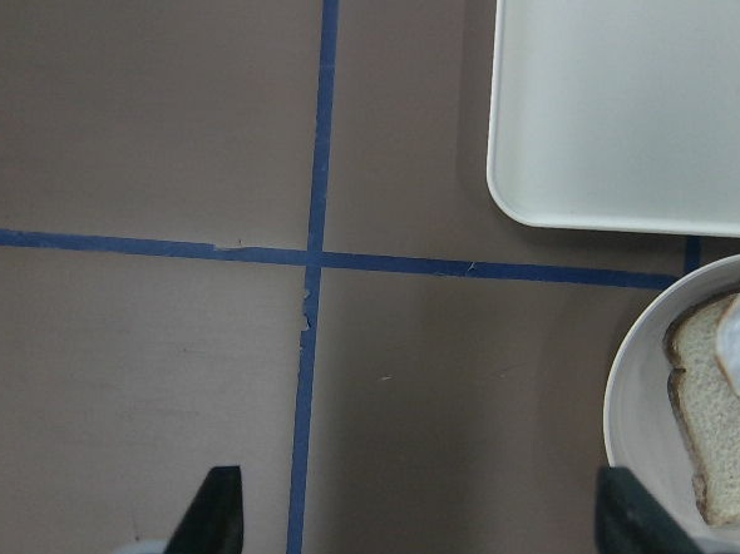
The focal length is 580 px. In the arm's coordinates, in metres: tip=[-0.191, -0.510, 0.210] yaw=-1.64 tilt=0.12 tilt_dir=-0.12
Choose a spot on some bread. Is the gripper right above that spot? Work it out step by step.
Bread: at (724, 433)
Where the gripper would land: (390, 363)
Error right in the picture ≈ 0.202 m
Error up in the picture ≈ -0.043 m
Picture right, in the arm's axes = (cos(yaw), sin(yaw)) = (cos(-1.64), sin(-1.64)) = (-0.069, -0.998)
Picture up, in the arm's axes = (-sin(yaw), cos(yaw)) = (0.998, -0.069)
Move = error right × picture right + error up × picture up = 0.202 × (-0.069, -0.998) + (-0.043) × (0.998, -0.069) = (-0.057, -0.199) m
New position = tip + move = (-0.191, -0.510) + (-0.057, -0.199) = (-0.248, -0.709) m
Distance to move = √((-0.057)² + (-0.199)²) = 0.207 m
Lined up (within 0.02 m)? 0.207 ≥ 0.02, so no
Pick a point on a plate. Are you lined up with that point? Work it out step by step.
Plate: at (640, 428)
Where the gripper would land: (390, 363)
Error right in the picture ≈ 0.157 m
Error up in the picture ≈ -0.043 m
Picture right, in the arm's axes = (cos(yaw), sin(yaw)) = (cos(-1.64), sin(-1.64)) = (-0.069, -0.998)
Picture up, in the arm's axes = (-sin(yaw), cos(yaw)) = (0.998, -0.069)
Move = error right × picture right + error up × picture up = 0.157 × (-0.069, -0.998) + (-0.043) × (0.998, -0.069) = (-0.054, -0.154) m
New position = tip + move = (-0.191, -0.510) + (-0.054, -0.154) = (-0.245, -0.664) m
Distance to move = √((-0.054)² + (-0.154)²) = 0.163 m
Lined up (within 0.02 m)? 0.163 ≥ 0.02, so no
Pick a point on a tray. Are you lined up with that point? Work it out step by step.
Tray: at (630, 117)
Where the gripper would land: (390, 363)
Error right in the picture ≈ 0.153 m
Error up in the picture ≈ 0.153 m
Picture right, in the arm's axes = (cos(yaw), sin(yaw)) = (cos(-1.64), sin(-1.64)) = (-0.069, -0.998)
Picture up, in the arm's axes = (-sin(yaw), cos(yaw)) = (0.998, -0.069)
Move = error right × picture right + error up × picture up = 0.153 × (-0.069, -0.998) + 0.153 × (0.998, -0.069) = (0.142, -0.163) m
New position = tip + move = (-0.191, -0.510) + (0.142, -0.163) = (-0.049, -0.673) m
Distance to move = √(0.142² + (-0.163)²) = 0.216 m
Lined up (within 0.02 m)? 0.216 ≥ 0.02, so no
